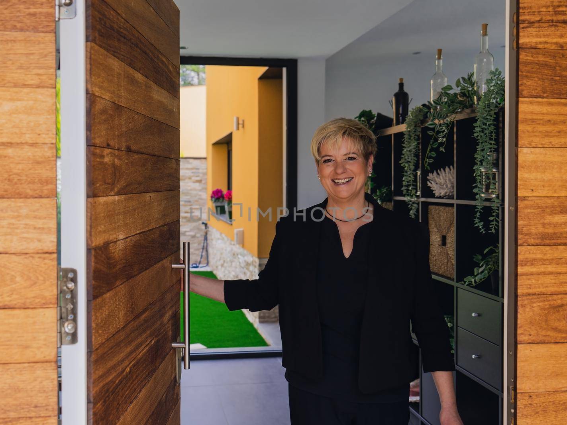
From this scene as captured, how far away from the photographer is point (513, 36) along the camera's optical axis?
4.34 feet

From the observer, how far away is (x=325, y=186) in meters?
1.96

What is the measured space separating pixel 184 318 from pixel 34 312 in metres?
0.65

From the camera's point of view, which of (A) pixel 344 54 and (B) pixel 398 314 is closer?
(B) pixel 398 314

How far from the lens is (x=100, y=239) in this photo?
3.84 ft

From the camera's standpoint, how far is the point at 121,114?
1287 millimetres

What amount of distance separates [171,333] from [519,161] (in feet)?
3.76

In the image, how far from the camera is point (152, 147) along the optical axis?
1.57m

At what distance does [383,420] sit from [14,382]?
43.0 inches

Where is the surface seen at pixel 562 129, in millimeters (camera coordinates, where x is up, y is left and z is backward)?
(184, -620, -1316)

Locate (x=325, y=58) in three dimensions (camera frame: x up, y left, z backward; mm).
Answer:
(1239, -340, -4760)

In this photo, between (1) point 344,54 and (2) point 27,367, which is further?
(1) point 344,54

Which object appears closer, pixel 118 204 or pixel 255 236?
pixel 118 204

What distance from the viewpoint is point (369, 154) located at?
1990 millimetres

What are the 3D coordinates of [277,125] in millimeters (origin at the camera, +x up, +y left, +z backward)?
(898, 66, -6082)

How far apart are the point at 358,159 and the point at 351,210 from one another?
17cm

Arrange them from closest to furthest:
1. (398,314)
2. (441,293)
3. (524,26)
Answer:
(524,26)
(398,314)
(441,293)

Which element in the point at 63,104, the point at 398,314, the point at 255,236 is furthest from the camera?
the point at 255,236

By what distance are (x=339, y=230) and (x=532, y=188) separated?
76 centimetres

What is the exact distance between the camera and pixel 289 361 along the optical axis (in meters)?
1.87

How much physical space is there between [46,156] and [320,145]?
104 centimetres

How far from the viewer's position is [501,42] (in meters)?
5.96

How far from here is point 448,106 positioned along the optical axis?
295cm
